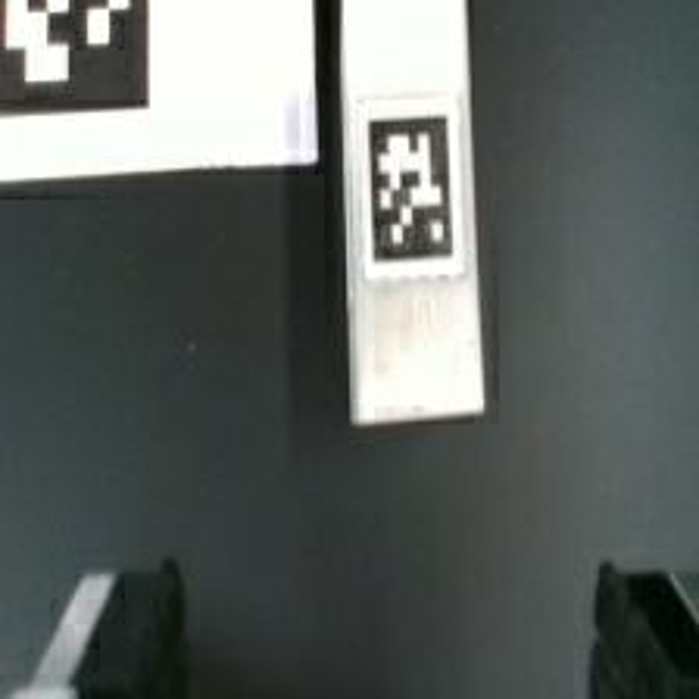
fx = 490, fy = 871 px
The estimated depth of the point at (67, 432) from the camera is 5.5 inches.
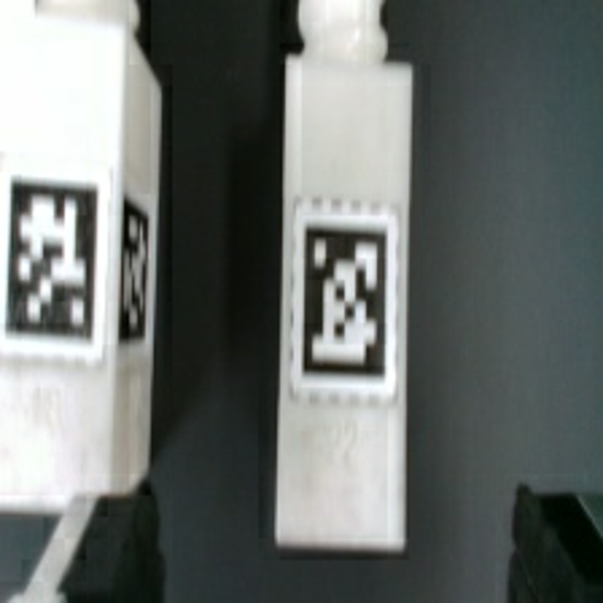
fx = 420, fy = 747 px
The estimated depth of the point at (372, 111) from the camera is 4.0 inches.
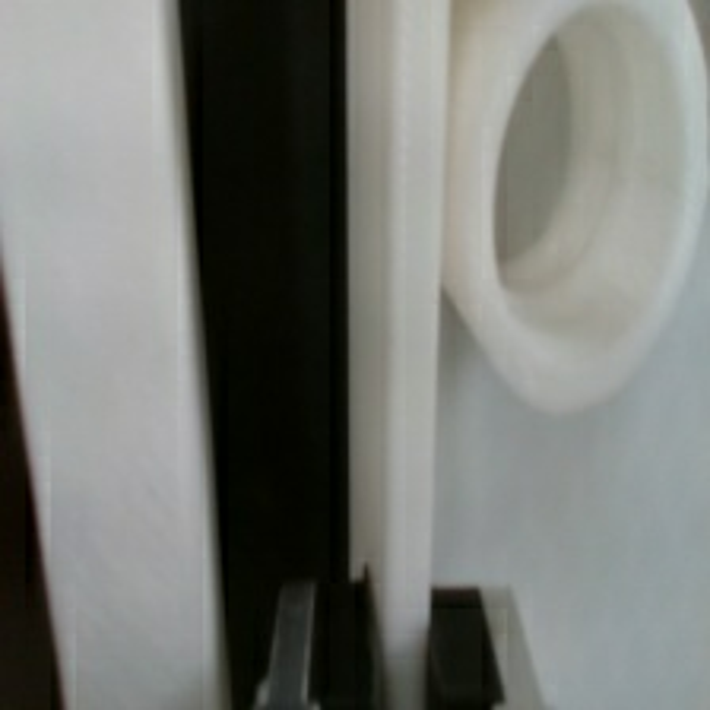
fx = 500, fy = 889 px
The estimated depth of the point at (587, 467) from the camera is 5.5 inches.
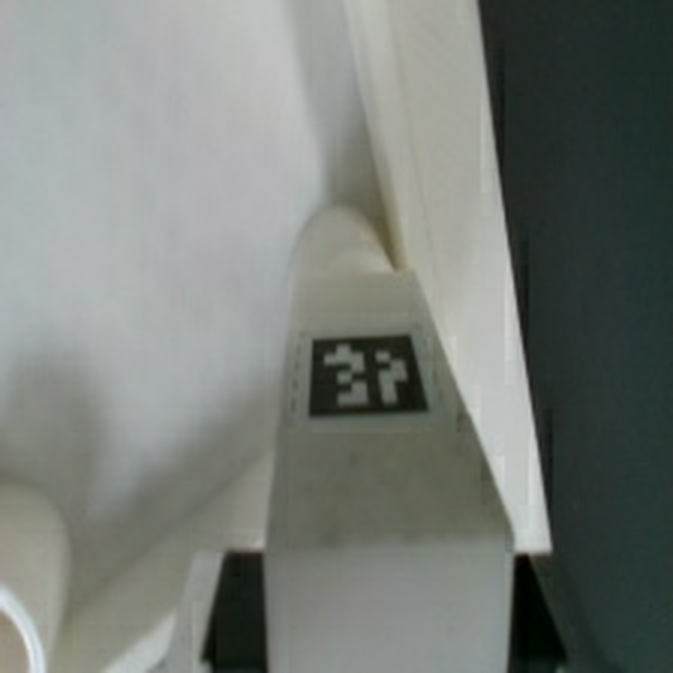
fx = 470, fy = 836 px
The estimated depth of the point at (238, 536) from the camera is 5.7 inches.
